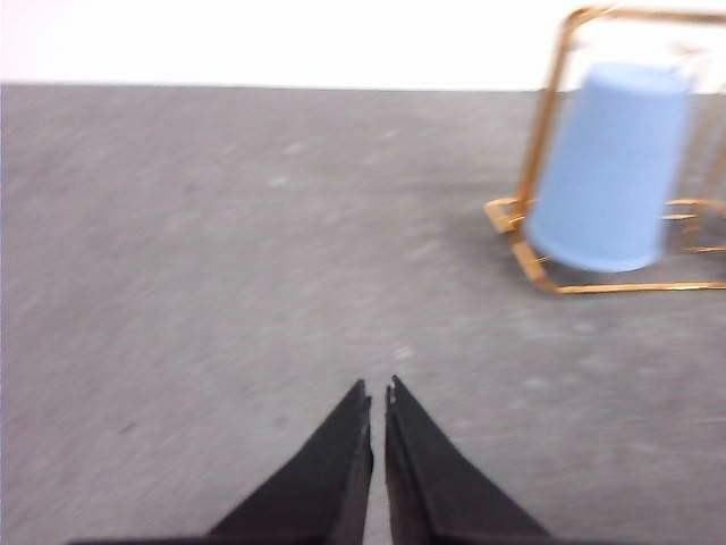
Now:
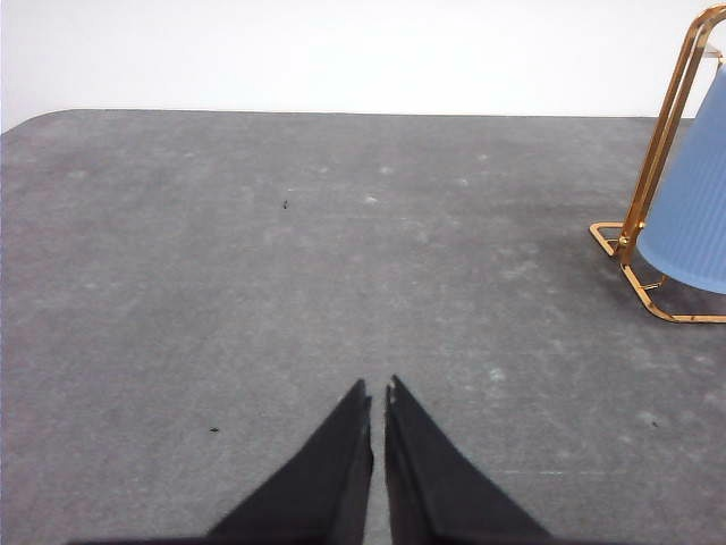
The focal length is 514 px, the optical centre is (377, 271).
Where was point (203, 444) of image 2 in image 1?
[119, 442]
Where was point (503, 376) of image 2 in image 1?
[410, 353]
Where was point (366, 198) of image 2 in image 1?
[274, 179]
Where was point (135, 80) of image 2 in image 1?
[12, 50]
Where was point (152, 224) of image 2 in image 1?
[43, 214]
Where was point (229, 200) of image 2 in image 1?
[128, 184]
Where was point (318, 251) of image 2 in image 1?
[227, 238]
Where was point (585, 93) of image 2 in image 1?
[483, 70]
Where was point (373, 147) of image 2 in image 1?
[280, 124]
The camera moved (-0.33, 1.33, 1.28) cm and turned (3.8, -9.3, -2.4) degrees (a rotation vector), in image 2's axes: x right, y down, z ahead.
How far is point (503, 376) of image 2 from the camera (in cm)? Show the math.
In image 1: (410, 353)
Lens distortion: small
Corrected for the turn = (410, 353) rotated by (-3.8, 9.3, 2.4) degrees = (492, 394)
Parallax in y = 394 - 376 = 18 px
Pixels from centre = 394 - 271 = 123 px
Depth = (focal length × move down - pixels from centre × move ahead) / parallax = (514 × 1.33 - 123 × 1.28) / 18 = (683.62 - 157.44) / 18 = 526.18 / 18 = 29.2 cm
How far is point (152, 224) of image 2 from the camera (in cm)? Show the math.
In image 1: (43, 214)
Lens distortion: small
Corrected for the turn = (43, 214) rotated by (-3.8, 9.3, 2.4) degrees = (154, 241)
Parallax in y = 241 - 224 = 17 px
Pixels from centre = 241 - 271 = -30 px
Depth = (focal length × move down - pixels from centre × move ahead) / parallax = (514 × 1.33 - (-30) × 1.28) / 17 = (683.62 - (-38.4)) / 17 = 722.02 / 17 = 42.5 cm
